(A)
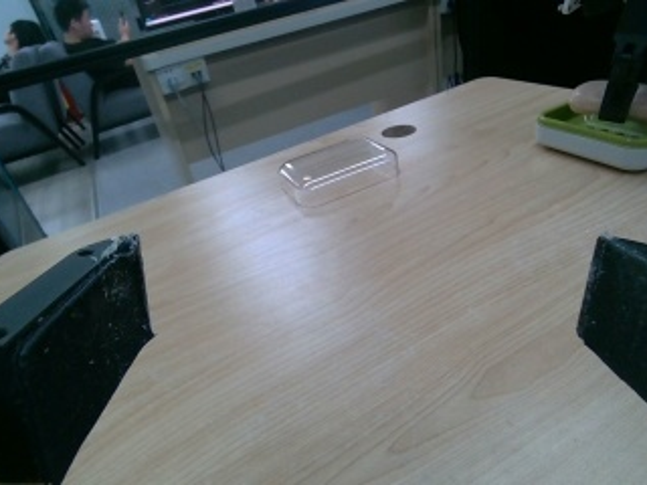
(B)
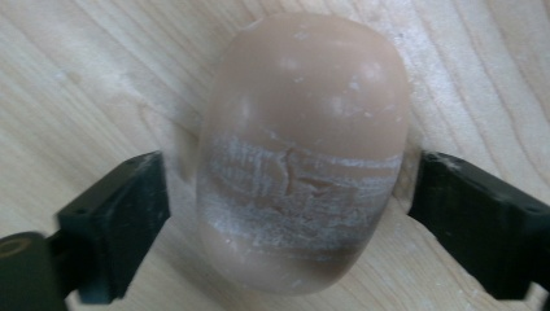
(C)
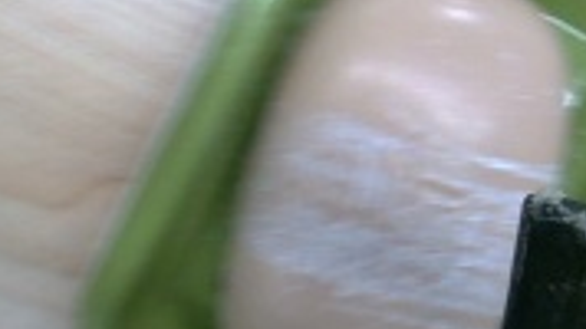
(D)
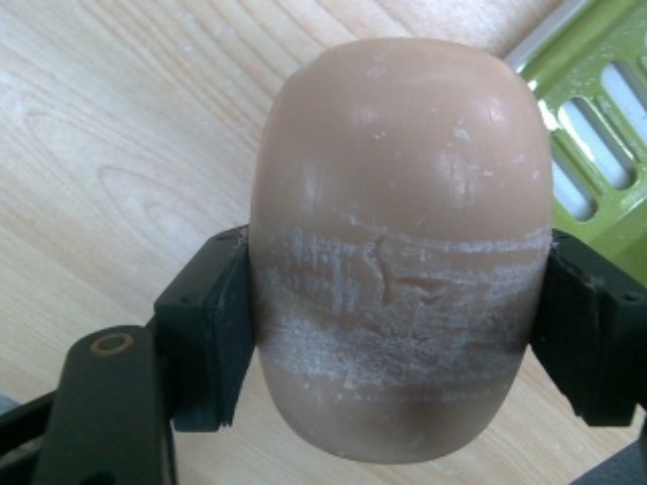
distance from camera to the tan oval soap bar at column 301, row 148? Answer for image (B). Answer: 6.6 centimeters
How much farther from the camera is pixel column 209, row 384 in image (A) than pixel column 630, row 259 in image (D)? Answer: 16.3 centimeters
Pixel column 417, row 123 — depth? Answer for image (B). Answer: 9.3 centimeters
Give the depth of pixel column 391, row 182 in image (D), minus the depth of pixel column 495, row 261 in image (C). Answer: -4.7 centimeters
